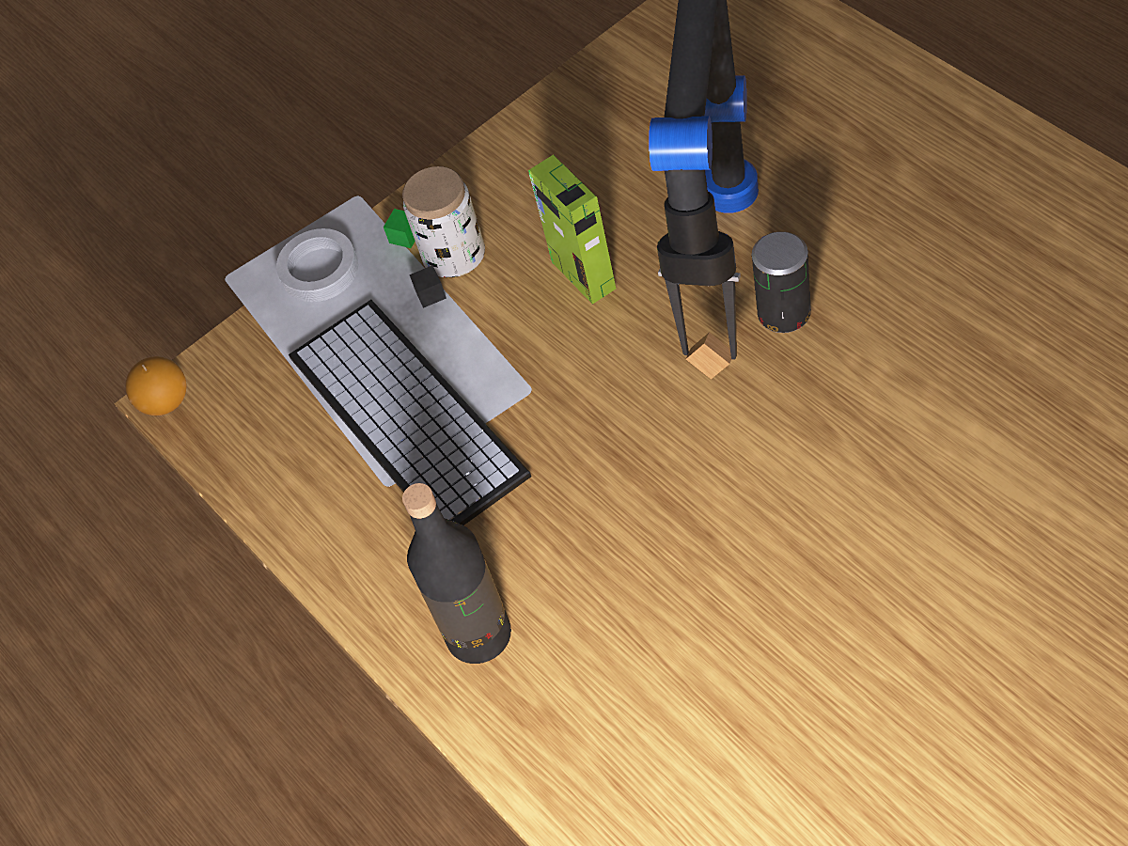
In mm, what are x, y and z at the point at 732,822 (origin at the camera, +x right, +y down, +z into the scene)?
(174, 411, 1685)

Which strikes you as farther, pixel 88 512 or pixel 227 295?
pixel 227 295

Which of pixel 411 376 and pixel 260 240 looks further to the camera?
pixel 260 240

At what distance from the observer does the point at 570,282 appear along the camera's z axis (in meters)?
2.115

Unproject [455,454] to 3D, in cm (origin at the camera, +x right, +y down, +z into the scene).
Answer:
(-13.1, 3.8, 197.2)

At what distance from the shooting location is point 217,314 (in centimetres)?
332.7

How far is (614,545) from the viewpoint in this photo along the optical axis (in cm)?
188.9

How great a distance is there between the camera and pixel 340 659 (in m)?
2.844

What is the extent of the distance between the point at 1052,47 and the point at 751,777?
7.141 ft

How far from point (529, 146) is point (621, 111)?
5.39 inches

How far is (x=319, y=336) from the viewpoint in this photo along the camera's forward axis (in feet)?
6.929

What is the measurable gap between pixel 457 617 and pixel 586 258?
51.4 cm

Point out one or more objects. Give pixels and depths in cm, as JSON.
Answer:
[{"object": "keyboard", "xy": [408, 414], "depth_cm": 202.1}]

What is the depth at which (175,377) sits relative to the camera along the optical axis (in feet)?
6.761

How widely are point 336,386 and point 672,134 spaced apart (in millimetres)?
594

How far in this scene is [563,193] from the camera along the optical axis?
1.961m

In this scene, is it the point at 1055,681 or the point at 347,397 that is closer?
the point at 1055,681

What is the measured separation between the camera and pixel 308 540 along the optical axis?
1.958 meters
